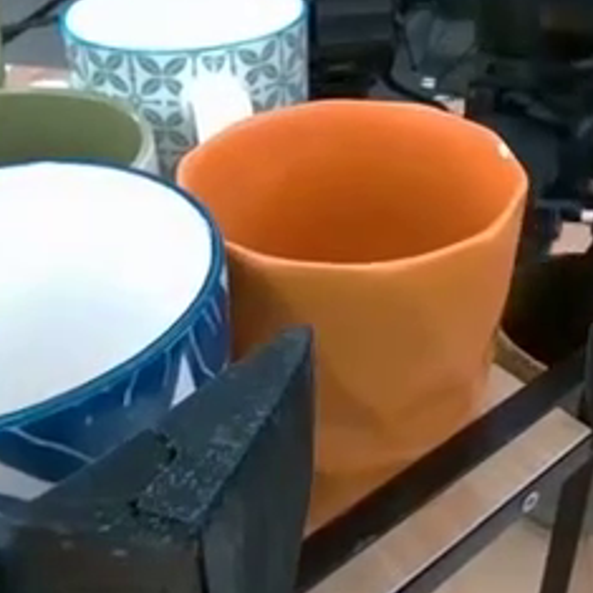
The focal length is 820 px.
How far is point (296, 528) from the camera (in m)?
0.091
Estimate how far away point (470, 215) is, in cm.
22.8
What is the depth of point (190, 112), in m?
0.255
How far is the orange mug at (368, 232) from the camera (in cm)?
22.7
